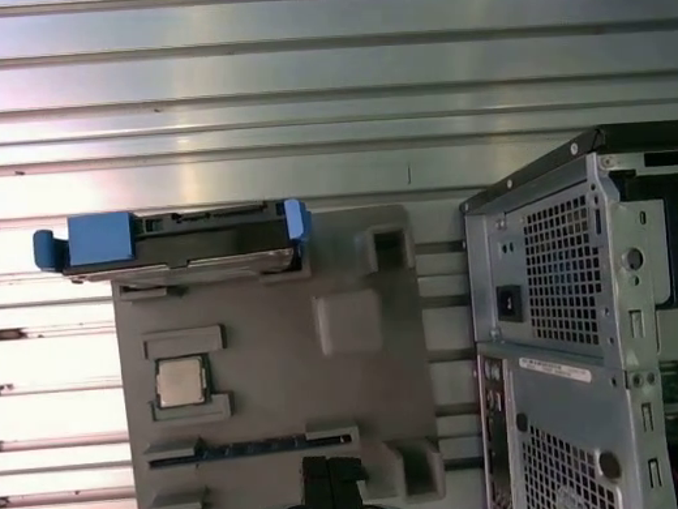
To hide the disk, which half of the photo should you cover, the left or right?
left
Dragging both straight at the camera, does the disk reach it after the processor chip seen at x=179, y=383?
no
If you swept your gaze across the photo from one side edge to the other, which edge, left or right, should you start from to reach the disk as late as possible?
right
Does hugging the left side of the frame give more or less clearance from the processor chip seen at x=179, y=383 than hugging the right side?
less
